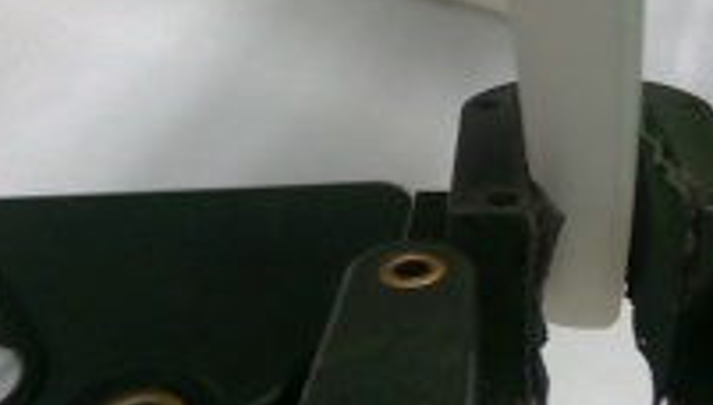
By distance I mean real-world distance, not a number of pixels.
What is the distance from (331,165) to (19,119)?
10.5 cm

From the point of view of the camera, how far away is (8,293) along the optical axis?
231 millimetres

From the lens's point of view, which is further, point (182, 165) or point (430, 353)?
point (182, 165)

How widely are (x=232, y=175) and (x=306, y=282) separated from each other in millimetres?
54

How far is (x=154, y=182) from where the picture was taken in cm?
26.7

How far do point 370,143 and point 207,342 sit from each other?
0.091m

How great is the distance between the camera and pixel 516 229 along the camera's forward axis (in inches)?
3.01

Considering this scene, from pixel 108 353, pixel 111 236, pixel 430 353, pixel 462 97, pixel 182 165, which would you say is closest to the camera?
pixel 430 353

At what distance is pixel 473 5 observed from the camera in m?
0.318

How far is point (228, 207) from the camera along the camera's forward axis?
24.9 centimetres

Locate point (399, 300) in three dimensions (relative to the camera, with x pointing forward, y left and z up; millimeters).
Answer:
(70, -4, -9)

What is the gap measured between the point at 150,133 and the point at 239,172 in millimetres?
35

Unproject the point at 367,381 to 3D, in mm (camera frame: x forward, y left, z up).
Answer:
(61, -1, -13)

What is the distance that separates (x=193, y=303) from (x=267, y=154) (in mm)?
64

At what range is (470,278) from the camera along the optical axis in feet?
0.237

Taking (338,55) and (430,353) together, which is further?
(338,55)

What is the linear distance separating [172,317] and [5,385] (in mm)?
41

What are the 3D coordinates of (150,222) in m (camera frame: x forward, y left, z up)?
(0.246, 0.059, -0.005)

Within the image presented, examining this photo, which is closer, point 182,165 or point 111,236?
point 111,236

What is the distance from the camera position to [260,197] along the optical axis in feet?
0.827

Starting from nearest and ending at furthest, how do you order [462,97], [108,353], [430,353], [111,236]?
[430,353]
[108,353]
[111,236]
[462,97]

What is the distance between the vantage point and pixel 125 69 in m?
0.298

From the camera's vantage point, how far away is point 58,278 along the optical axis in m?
0.235
